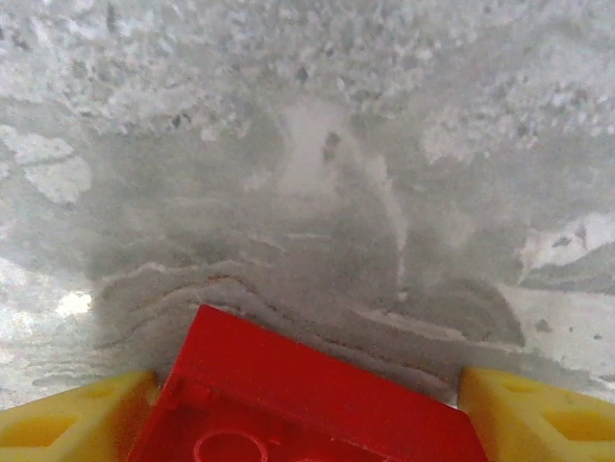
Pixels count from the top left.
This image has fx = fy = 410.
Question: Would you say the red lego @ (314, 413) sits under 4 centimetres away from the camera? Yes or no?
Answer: no

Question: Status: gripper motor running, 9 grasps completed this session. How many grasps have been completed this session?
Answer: 9 grasps

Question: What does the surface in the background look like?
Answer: Grey, mottled, stone-like

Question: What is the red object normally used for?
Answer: Building toy models

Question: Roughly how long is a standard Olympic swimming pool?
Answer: 50 metres

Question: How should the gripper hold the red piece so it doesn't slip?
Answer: Firmly, by its opposite sides

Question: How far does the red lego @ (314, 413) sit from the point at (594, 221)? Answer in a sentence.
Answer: They're about 6.4 centimetres apart.

